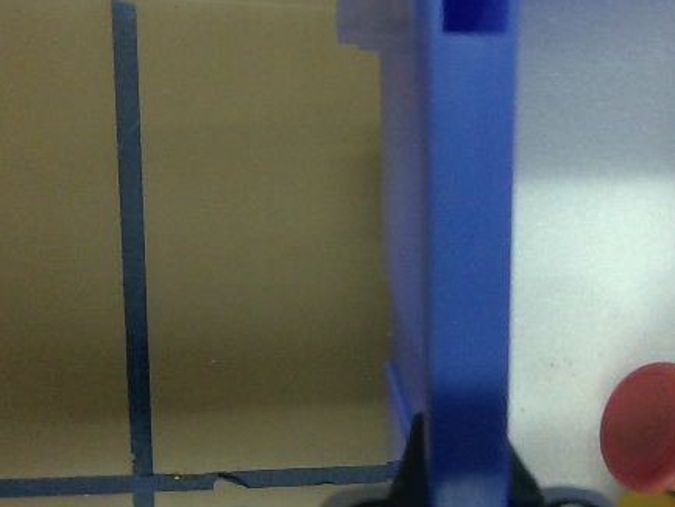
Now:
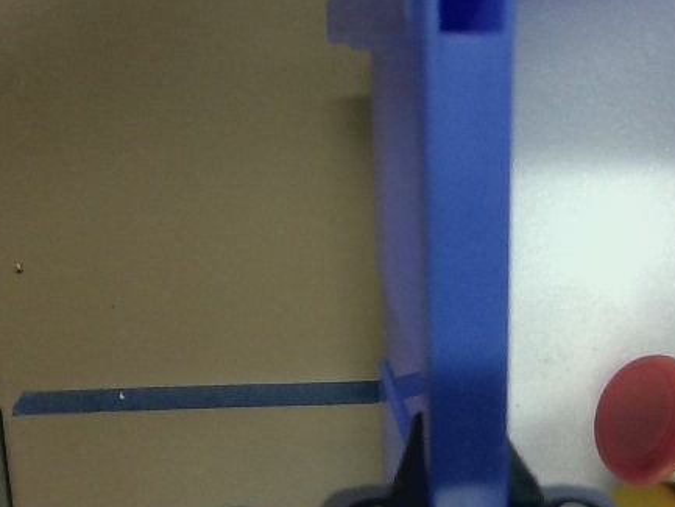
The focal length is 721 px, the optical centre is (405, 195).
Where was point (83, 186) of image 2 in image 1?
out of view
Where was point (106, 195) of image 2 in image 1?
out of view
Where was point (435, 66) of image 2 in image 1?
moved
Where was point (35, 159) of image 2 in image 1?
out of view
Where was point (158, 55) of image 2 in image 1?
out of view
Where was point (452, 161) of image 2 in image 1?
moved
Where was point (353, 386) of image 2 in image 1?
out of view
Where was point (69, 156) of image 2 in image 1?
out of view
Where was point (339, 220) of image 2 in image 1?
out of view
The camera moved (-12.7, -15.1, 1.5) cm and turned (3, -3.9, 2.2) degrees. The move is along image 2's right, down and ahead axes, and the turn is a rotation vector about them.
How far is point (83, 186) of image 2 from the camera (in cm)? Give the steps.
In image 1: out of view, so can't triangulate
Estimated depth ~ 27.7 cm
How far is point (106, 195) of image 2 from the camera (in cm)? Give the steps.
In image 1: out of view, so can't triangulate
Estimated depth ~ 27.8 cm
